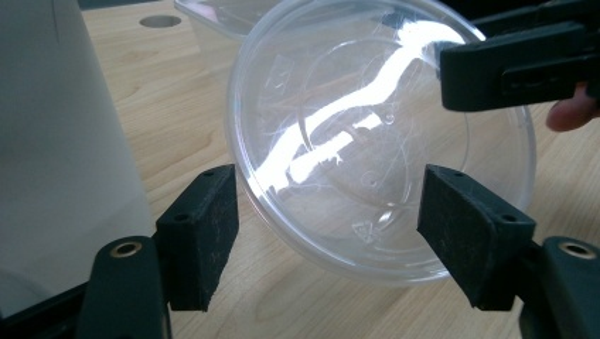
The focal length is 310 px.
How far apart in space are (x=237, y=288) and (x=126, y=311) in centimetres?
9.6

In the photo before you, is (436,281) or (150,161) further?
(150,161)

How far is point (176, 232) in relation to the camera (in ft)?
0.22

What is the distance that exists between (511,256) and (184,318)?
12.2 centimetres

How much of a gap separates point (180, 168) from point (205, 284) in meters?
0.14

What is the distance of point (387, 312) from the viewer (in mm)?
136

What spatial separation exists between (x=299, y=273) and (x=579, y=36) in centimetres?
13.7

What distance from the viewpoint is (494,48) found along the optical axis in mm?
103

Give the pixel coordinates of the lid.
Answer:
(353,140)

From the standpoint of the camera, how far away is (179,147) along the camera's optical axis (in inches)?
8.28

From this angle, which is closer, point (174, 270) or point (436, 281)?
point (174, 270)

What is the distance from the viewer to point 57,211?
85 millimetres

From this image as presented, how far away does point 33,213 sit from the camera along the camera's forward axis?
0.260ft

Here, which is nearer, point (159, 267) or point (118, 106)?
point (159, 267)

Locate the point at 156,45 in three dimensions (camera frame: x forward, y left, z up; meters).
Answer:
(0.331, 0.156, 0.135)

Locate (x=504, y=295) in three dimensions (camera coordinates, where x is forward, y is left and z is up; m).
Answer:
(0.069, -0.046, -0.028)

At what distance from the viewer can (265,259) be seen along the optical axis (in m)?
0.15

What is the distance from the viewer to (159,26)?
376 mm
